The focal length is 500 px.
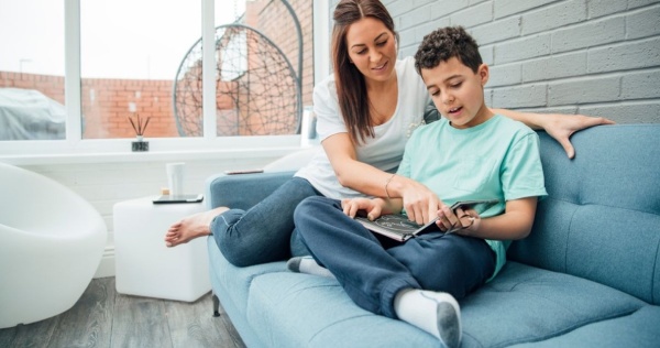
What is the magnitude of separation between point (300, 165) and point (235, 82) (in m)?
1.18

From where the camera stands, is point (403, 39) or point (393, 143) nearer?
point (393, 143)

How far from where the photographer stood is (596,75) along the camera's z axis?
155 cm

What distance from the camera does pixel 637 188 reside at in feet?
3.77

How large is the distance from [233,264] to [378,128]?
0.66 m

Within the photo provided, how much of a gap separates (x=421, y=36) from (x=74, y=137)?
80.6 inches

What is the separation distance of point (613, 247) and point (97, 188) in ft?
8.49

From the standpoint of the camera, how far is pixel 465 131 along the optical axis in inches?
56.1

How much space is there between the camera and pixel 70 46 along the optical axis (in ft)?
9.38

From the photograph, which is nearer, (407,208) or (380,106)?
(407,208)

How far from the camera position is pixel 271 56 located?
3520mm

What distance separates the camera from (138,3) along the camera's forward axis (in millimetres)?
3094

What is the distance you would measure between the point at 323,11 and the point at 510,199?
2.62 m

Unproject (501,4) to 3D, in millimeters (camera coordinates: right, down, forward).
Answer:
(650, -642, 1891)

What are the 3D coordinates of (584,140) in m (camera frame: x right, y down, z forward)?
(0.67, -0.09, 1.30)

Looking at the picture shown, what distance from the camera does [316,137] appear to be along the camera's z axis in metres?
2.96

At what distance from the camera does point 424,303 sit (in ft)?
3.01

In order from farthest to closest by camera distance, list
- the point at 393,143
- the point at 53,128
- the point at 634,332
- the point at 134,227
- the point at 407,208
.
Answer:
the point at 53,128 > the point at 134,227 > the point at 393,143 > the point at 407,208 > the point at 634,332

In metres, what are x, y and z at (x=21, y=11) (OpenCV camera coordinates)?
(-1.73, -0.91, 2.79)

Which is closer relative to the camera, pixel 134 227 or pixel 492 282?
pixel 492 282

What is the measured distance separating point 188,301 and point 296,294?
1293 millimetres

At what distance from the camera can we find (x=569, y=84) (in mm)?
1637

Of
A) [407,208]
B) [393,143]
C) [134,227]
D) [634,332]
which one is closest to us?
[634,332]
